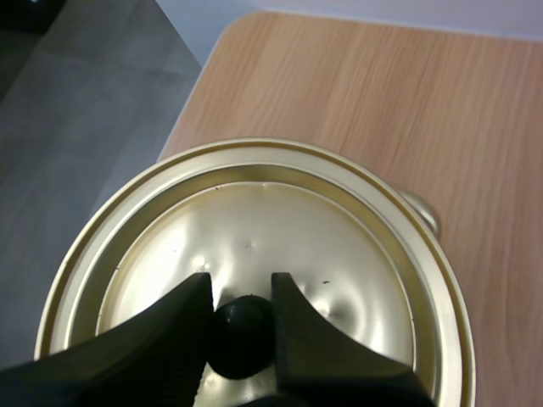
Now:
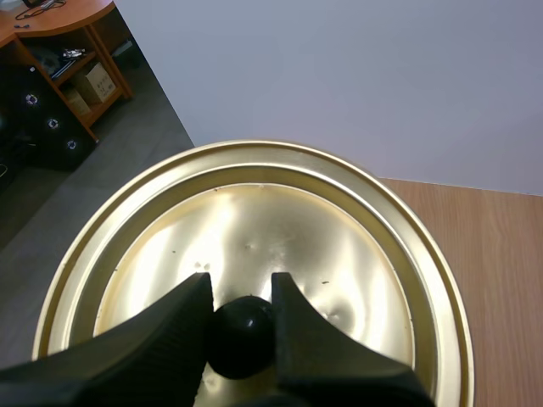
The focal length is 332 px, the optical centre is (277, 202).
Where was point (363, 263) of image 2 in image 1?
moved
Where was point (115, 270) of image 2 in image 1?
moved
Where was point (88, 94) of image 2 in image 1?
out of view
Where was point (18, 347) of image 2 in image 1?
[19, 237]
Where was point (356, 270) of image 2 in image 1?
moved
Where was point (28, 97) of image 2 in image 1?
out of view
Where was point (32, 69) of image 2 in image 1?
out of view
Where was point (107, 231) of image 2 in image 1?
moved
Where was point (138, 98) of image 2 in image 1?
out of view
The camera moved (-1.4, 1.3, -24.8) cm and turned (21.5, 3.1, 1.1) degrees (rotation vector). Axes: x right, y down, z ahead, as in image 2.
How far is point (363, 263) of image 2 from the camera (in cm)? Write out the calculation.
Match in image 1: it moved, so can't triangulate
Depth ~ 14.2 cm
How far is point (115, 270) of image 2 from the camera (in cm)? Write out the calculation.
Match in image 1: it moved, so can't triangulate
Depth ~ 14.7 cm
